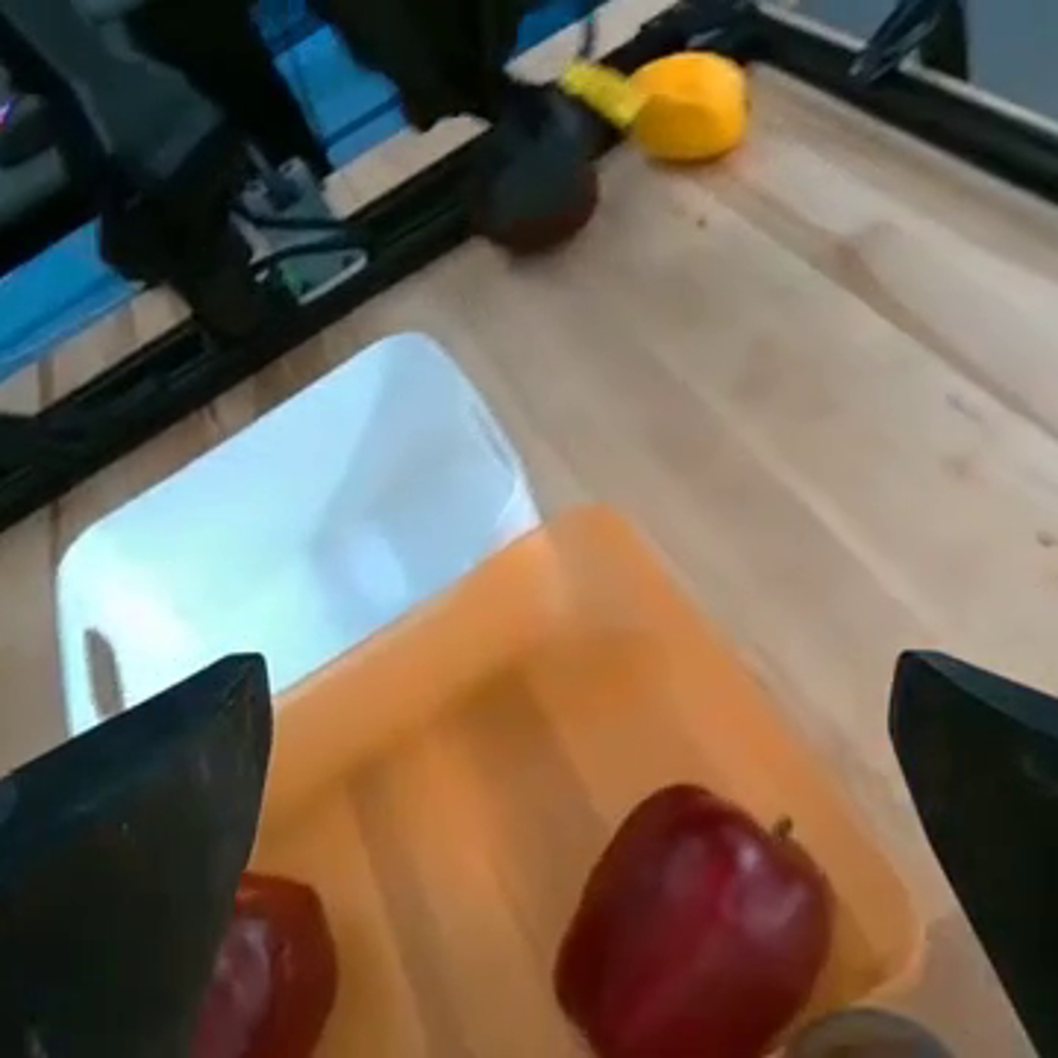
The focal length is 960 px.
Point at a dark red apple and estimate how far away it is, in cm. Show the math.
Position in the image: (692, 950)
Edge pixels: (584, 889), (805, 999)
Size in the image = √((805 − 584)² + (999 − 889)²) = 247 px
Physical size ≈ 6.7 cm
Distance = focal length × physical size ÷ size in the image = 960 × 6.7 ÷ 247 = 26.0 cm
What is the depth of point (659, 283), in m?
0.51
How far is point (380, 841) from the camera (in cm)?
37.0
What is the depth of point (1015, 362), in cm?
39.5
